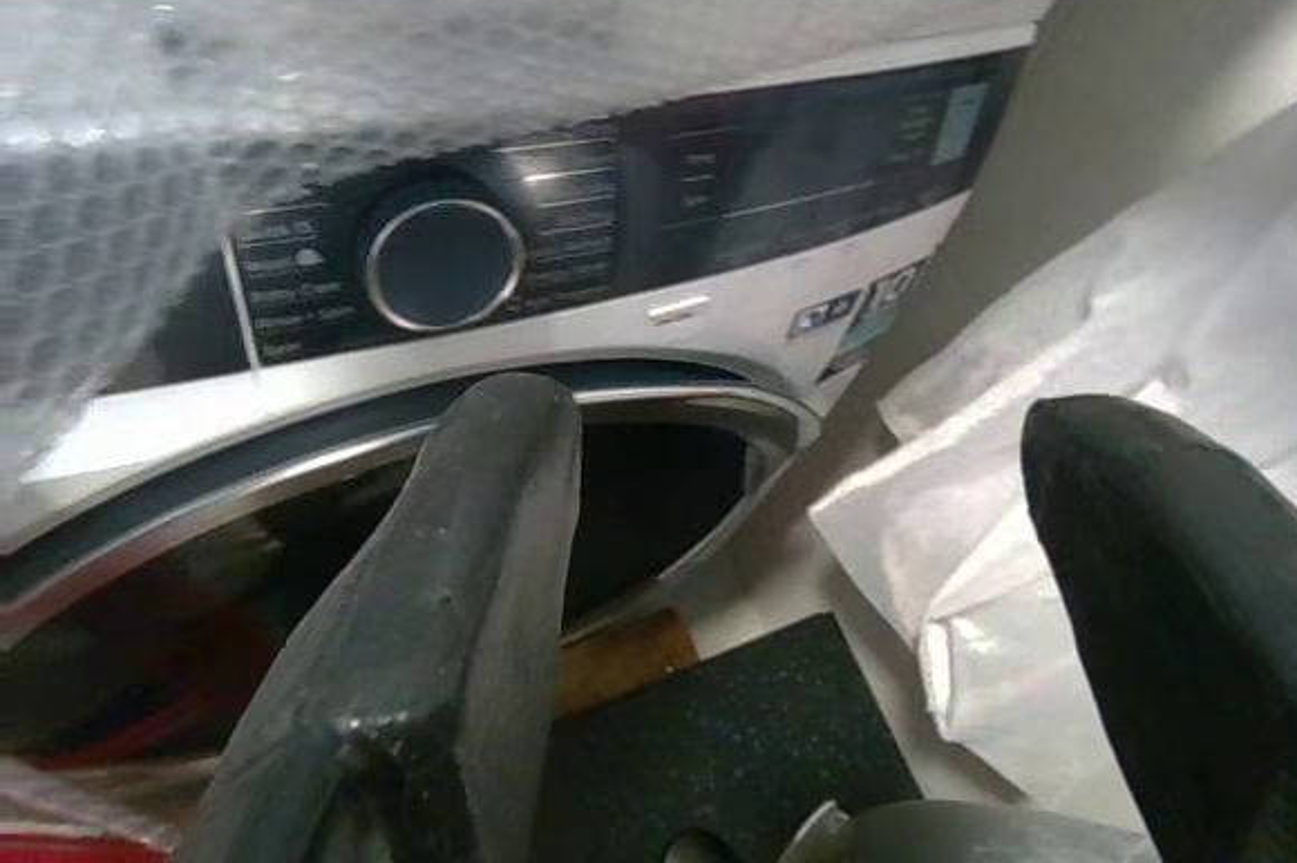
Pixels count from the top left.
Camera-to-dial range? (Unit: cm) Digits only. 27.9
Determine the physical width of the dial. (Unit: cm) Digits only. 4.8
